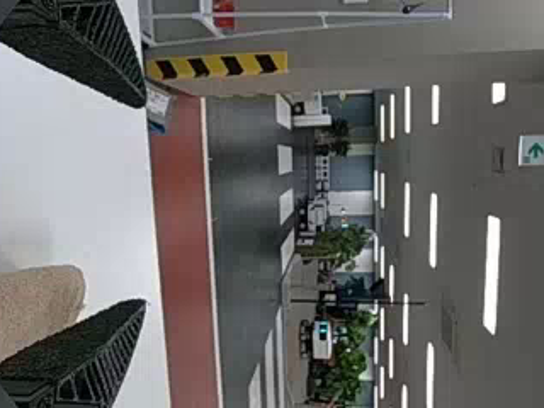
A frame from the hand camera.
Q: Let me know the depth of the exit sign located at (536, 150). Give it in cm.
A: 258 cm
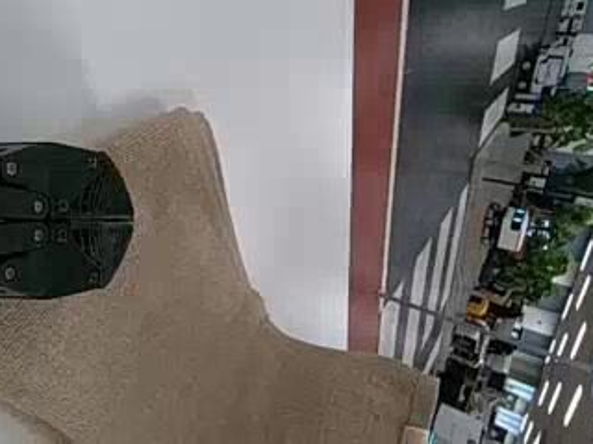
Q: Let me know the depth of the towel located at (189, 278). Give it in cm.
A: 28 cm
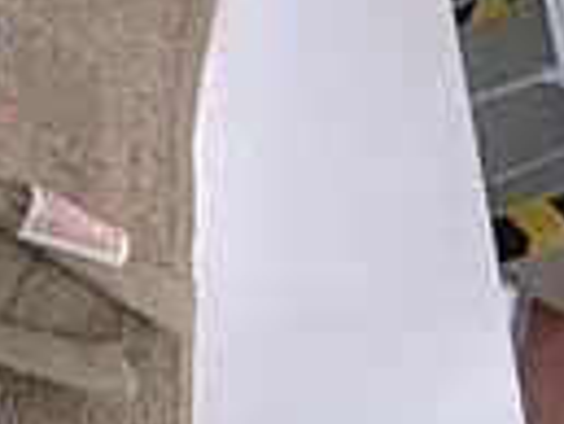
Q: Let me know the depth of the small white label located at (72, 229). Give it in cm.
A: 22 cm
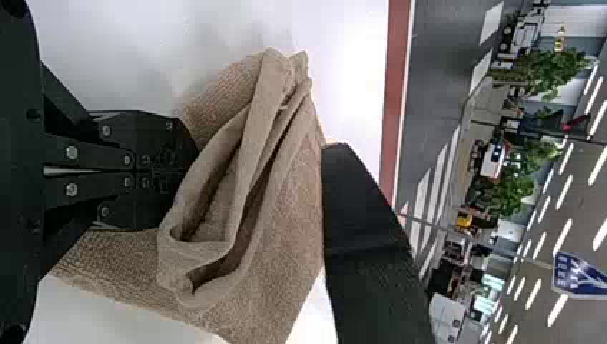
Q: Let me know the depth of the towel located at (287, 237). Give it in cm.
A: 29 cm
